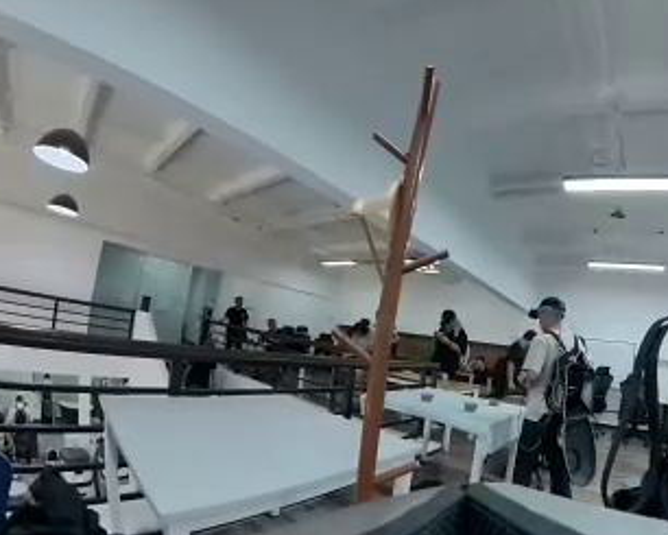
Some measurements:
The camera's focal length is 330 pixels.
Which is at a greater distance from the camera, pixel [605, 44] or the coat rack near [391, 289]? Tell me briefly.
The more distant is pixel [605, 44].
So how far is the coat rack near [391, 289] from pixel [605, 44]? Tell me briefly.
Approximately 7 feet.
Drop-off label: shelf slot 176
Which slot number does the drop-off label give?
Slot 176
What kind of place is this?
A large indoor workspace with railings
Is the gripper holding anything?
No, nothing appears to be held.
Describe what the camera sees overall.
A bright indoor space with white walls, a high ceiling and black railings, seen at a tilt. A brown wooden stand with pegs rises in the foreground near white tables. Several people are standing or sitting further back, including one in a light shirt wearing a black backpack.
closer to camera: pixel [289, 40] or pixel [217, 405]? Tell me briefly.
It's pixel [217, 405].
Let me check the distance from pixel [627, 112] to pixel [217, 405]. Tell me briefly.
Looks like 13 feet.
